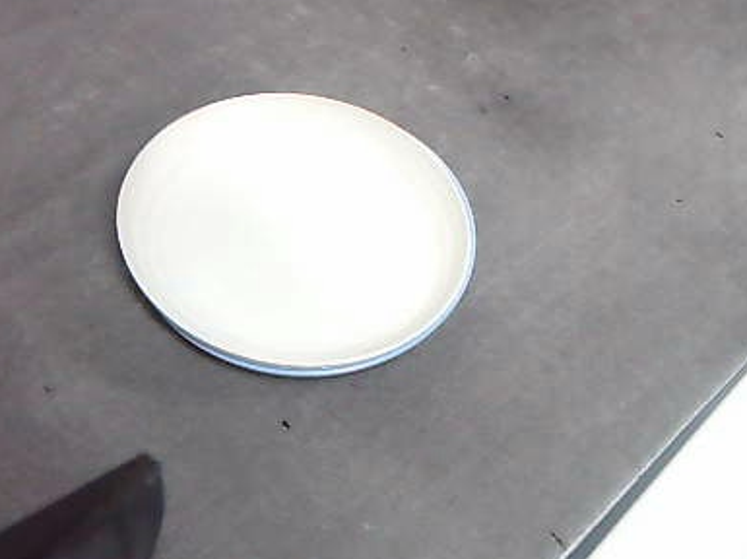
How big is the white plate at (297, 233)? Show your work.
Physical size: about 20.7 cm
Opposite edges: (119, 234), (474, 234)
Size in the image = 474 - 119 = 355 px
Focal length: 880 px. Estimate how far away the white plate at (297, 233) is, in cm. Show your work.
Distance = focal length * physical size / size in the image = 880 * 20.7 / 355 = 51.3 cm
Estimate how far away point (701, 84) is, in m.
0.704
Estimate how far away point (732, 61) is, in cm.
72.8
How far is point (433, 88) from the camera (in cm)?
64.7
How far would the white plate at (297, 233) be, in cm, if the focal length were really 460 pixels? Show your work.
Distance = focal length * physical size / size in the image = 460 * 20.7 / 355 = 26.8 cm
